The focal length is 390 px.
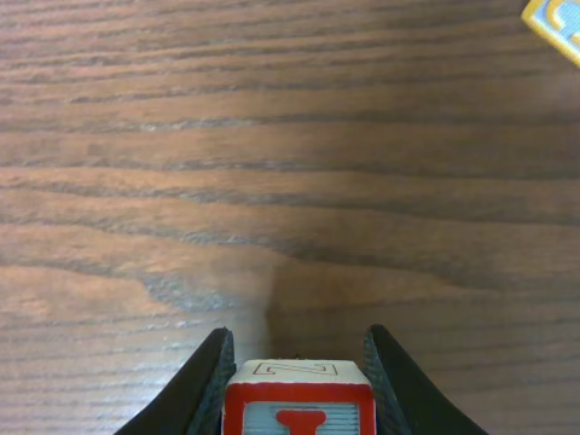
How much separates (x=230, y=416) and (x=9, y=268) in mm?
104

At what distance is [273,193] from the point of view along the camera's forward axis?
0.128 metres

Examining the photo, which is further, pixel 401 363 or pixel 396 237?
pixel 396 237

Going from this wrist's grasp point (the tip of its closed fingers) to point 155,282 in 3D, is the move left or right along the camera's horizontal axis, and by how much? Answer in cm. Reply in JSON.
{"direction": "left", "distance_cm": 4.4}

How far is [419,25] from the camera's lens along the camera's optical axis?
0.434 feet

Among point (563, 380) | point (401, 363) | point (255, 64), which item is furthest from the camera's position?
point (255, 64)

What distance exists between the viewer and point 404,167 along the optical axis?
125mm

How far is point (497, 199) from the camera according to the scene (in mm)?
120

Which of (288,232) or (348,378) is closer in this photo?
(348,378)

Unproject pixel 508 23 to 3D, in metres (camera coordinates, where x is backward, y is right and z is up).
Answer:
(-0.129, 0.073, 0.065)

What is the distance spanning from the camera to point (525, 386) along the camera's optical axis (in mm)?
111

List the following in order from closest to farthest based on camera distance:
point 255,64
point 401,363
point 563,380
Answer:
point 401,363 < point 563,380 < point 255,64

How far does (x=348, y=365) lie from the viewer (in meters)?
0.091

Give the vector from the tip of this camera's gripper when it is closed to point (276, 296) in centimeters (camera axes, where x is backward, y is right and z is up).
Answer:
(-2.7, -0.5, 1.0)

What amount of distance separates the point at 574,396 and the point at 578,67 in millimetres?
101

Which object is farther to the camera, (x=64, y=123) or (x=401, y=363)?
(x=64, y=123)

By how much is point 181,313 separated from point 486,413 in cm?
9.5

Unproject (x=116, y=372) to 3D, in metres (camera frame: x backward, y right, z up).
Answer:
(-0.124, -0.055, -0.049)

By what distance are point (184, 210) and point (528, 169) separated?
0.362 ft

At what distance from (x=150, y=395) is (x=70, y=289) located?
4.4 centimetres

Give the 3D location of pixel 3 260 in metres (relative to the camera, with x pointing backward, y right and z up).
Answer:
(-0.134, -0.098, -0.015)

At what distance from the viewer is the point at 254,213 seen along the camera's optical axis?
0.127 m

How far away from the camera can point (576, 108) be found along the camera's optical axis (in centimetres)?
12.3

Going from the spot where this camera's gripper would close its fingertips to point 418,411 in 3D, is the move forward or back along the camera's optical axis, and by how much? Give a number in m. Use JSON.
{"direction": "back", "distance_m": 0.035}

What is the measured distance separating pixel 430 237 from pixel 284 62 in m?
0.076

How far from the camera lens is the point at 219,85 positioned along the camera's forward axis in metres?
0.136

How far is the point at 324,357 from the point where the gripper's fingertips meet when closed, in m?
0.026
